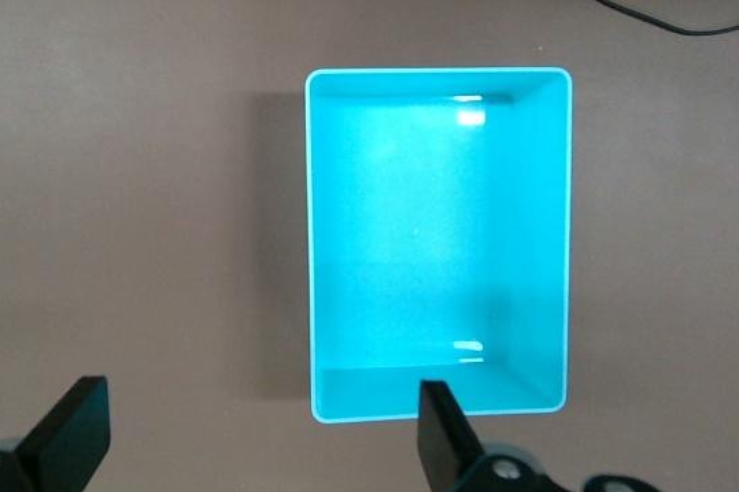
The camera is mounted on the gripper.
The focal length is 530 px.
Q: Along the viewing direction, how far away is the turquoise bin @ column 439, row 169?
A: 57.3cm
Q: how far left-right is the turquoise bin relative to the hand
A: Right 16.1cm
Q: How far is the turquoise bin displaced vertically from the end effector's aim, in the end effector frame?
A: Up 4.4cm
